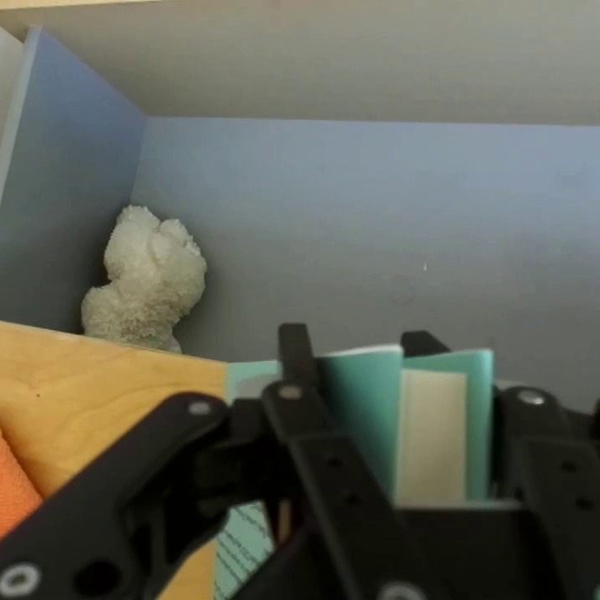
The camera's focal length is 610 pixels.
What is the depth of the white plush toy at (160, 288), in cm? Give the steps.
Physical span ≈ 8.1 cm
Edges: (106, 267), (196, 302)
Span in the image = √((196 - 106)² + (302 - 267)²) = 97 px
Distance from the camera = focal length × physical span / span in the image = 610 × 8.1 / 97 = 50.9 cm
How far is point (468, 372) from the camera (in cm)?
13.2
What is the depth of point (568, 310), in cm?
44.0
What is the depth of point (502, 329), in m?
0.456
